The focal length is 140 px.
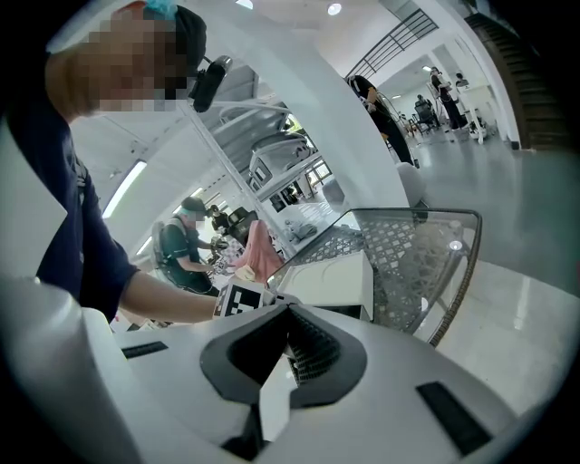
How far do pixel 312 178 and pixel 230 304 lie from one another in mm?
4033

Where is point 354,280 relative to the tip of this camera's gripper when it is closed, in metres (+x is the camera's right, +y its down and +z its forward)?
(0.138, 0.045, 0.151)

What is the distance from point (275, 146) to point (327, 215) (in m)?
0.59

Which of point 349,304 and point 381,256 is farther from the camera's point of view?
point 381,256

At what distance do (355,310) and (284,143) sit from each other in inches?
32.20

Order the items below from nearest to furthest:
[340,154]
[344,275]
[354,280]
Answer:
1. [354,280]
2. [344,275]
3. [340,154]

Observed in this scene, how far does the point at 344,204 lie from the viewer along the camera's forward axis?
810 mm

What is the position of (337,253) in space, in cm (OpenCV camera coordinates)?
(18.4, 8.1, 51.8)

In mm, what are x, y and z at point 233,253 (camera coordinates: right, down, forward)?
(-1130, 405, 2560)

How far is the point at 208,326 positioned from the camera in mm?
65

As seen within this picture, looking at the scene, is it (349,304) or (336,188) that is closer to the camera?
(349,304)

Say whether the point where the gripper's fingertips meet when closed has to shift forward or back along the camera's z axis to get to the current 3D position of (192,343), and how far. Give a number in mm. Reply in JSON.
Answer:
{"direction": "back", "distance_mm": 60}

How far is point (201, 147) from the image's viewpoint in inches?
90.38

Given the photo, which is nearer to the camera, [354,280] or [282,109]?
[354,280]

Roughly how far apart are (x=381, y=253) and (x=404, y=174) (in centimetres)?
75.0

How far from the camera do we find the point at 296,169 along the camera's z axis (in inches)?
28.21

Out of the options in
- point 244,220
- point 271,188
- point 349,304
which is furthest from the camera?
point 244,220

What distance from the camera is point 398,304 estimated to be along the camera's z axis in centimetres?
23.3

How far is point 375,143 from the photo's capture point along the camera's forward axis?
0.51m

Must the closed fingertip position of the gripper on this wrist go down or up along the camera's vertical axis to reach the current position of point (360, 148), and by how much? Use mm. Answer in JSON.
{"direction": "up", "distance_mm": 415}

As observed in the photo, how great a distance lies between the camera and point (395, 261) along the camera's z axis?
1.054ft

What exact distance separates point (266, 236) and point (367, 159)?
43.71 inches

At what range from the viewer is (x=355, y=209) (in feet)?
2.32

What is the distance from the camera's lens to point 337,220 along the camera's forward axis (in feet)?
2.42

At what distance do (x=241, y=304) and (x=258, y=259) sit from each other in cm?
108.6

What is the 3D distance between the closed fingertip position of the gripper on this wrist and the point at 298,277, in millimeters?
299

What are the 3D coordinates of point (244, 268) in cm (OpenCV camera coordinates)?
(-41.1, 31.8, 115.3)
